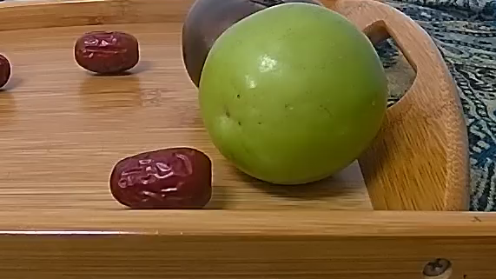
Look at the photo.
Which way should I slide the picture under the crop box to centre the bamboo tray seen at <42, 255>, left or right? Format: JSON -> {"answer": "right"}
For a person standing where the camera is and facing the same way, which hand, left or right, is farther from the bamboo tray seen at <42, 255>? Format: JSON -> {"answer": "right"}
